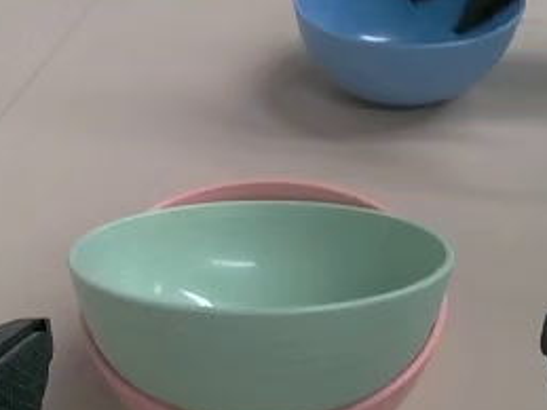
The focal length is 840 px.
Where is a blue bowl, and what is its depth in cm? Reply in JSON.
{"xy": [421, 66], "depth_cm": 44.9}
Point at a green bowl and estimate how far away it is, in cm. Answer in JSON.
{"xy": [233, 347], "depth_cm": 24.0}
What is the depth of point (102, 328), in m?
0.267
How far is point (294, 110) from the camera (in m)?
0.496
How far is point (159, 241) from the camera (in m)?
0.336
